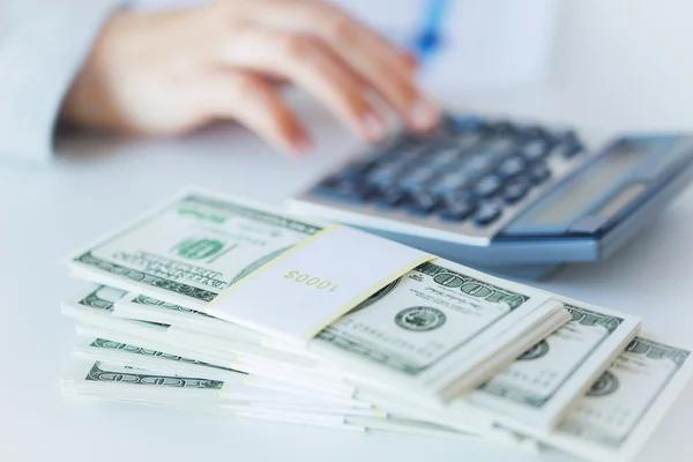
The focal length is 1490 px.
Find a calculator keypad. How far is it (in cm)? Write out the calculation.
Location: (452, 172)
Edges: (311, 193), (583, 149)
Apparent size = √((583 − 311)² + (193 − 149)²) = 276 px
Physical size ≈ 12.2 cm
Distance = focal length × physical size / apparent size = 1490 × 12.2 / 276 = 65.9 cm
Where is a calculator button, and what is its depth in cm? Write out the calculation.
Location: (342, 191)
Edges: (317, 188), (365, 194)
Apparent size = √((365 − 317)² + (194 − 188)²) = 48 px
Physical size ≈ 2.1 cm
Distance = focal length × physical size / apparent size = 1490 × 2.1 / 48 = 65.2 cm
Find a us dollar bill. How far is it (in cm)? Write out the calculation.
Location: (433, 323)
Edges: (308, 347), (549, 298)
Apparent size = √((549 − 308)² + (347 − 298)²) = 246 px
Physical size ≈ 8.4 cm
Distance = focal length × physical size / apparent size = 1490 × 8.4 / 246 = 50.9 cm
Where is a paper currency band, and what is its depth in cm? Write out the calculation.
Location: (314, 283)
Edges: (215, 315), (434, 255)
Apparent size = √((434 − 215)² + (315 − 255)²) = 227 px
Physical size ≈ 8.1 cm
Distance = focal length × physical size / apparent size = 1490 × 8.1 / 227 = 53.2 cm
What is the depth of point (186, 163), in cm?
73.4
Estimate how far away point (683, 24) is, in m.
0.841
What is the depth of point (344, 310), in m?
0.511
